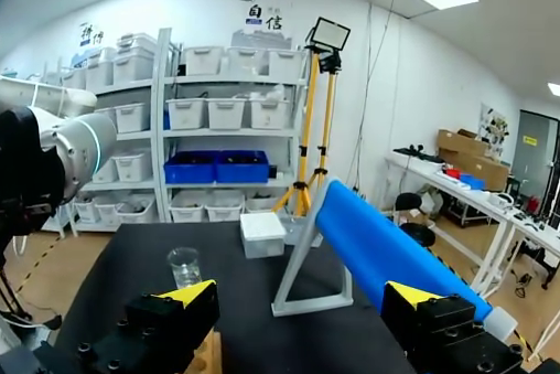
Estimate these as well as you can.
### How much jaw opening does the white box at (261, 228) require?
10.6 cm

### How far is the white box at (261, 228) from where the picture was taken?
58.3 cm

